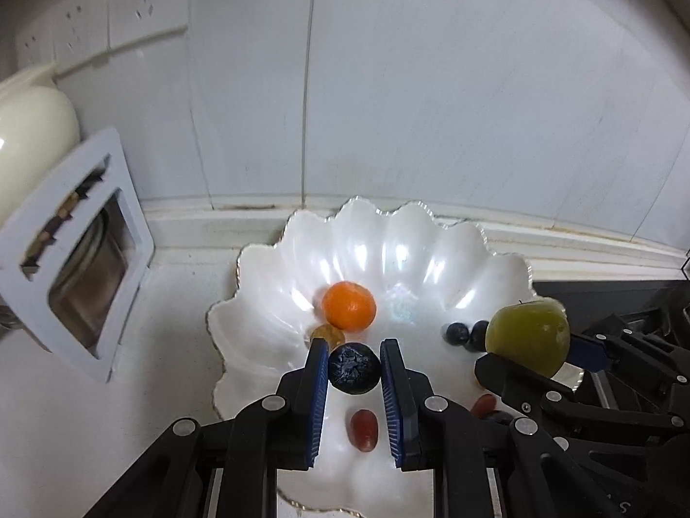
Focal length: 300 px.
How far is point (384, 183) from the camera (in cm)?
30.1
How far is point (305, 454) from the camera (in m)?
0.063
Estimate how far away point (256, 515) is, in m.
0.039
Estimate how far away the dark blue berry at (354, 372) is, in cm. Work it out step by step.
Physical span ~ 2.1 cm
Edge pixels: (354, 342), (354, 395)
Apparent span = 395 - 342 = 53 px
Depth = focal length * physical span / apparent span = 300 * 2.1 / 53 = 11.9 cm
